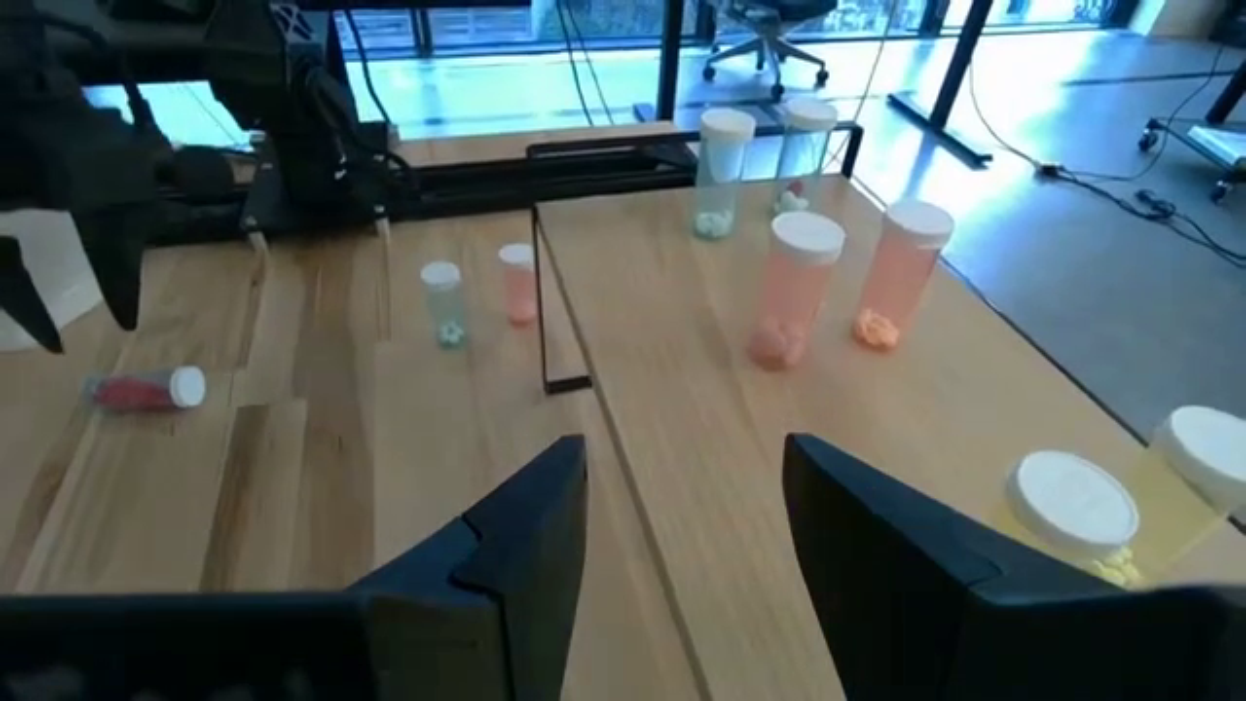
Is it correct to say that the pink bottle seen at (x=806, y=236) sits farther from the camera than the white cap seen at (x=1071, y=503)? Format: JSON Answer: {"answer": "yes"}
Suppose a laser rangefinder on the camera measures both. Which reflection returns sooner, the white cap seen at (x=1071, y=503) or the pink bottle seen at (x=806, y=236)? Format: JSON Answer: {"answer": "the white cap"}
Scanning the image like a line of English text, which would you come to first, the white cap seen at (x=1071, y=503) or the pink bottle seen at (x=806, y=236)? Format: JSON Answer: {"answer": "the pink bottle"}
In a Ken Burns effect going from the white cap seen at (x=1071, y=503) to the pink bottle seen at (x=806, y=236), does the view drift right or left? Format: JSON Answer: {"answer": "left"}
